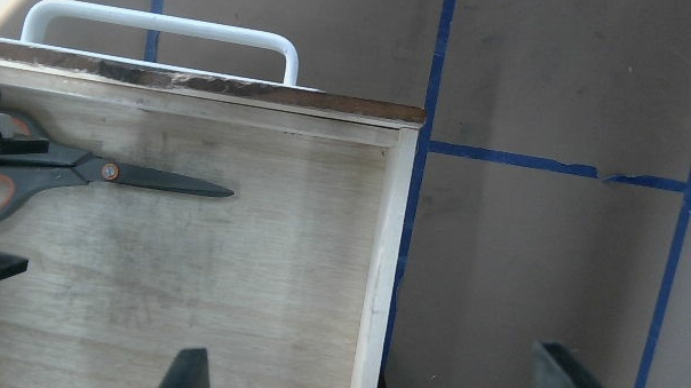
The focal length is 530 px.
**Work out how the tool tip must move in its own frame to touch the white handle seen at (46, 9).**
left 17.9 cm, up 13.2 cm, forward 16.5 cm

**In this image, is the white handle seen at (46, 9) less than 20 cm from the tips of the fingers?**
no

